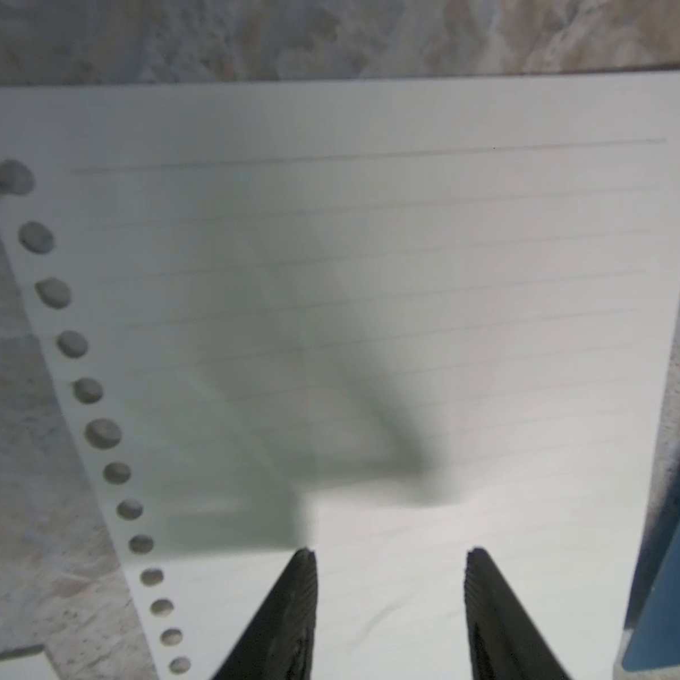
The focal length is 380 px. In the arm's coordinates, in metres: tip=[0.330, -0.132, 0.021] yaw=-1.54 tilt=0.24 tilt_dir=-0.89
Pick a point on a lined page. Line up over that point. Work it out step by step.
Lined page: at (372, 275)
Spot straight below the gripper: (380, 516)
Offset right in the image: about -0.001 m
Offset up in the image: about 0.065 m
Image right, in the arm's axes = (cos(yaw), sin(yaw)) = (cos(-1.54), sin(-1.54)) = (0.031, -1.000)
Image up, in the arm's axes = (-sin(yaw), cos(yaw)) = (1.000, 0.031)
Move = offset right * image right + offset up * image up = -0.001 * (0.031, -1.000) + 0.065 * (1.000, 0.031) = (0.065, 0.003) m
New position = tip + move = (0.330, -0.132) + (0.065, 0.003) = (0.395, -0.129) m
Distance to move = sqrt(0.065^2 + 0.003^2) = 0.065 m
Lined up before the move (within 0.02 m)? 0.065 >= 0.02, so no
